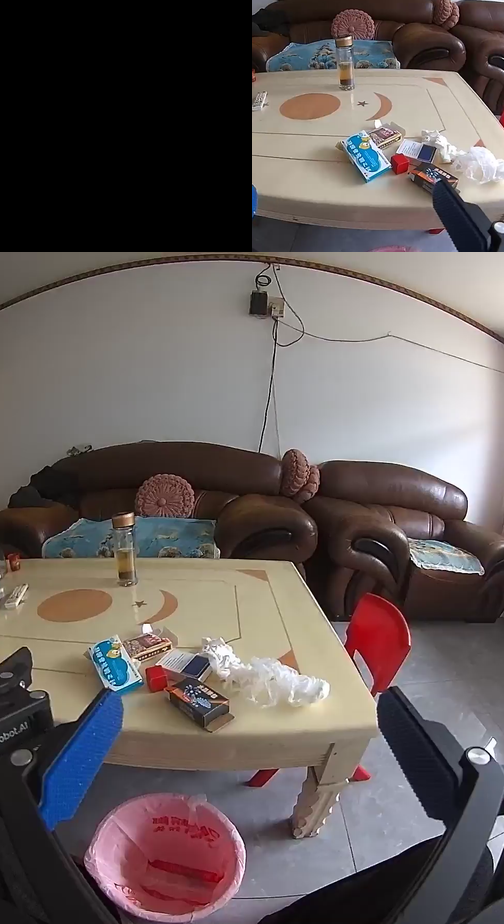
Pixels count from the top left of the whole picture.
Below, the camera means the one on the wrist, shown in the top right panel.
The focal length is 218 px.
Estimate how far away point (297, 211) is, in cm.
41.8
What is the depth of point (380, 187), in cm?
41.9
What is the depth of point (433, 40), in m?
1.256
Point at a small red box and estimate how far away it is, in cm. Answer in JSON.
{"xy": [400, 163], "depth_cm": 43.3}
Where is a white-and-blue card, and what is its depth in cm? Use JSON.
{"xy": [417, 150], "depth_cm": 47.2}
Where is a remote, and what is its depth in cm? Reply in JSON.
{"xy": [259, 101], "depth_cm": 76.1}
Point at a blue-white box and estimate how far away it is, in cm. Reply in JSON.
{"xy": [366, 157], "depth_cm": 44.5}
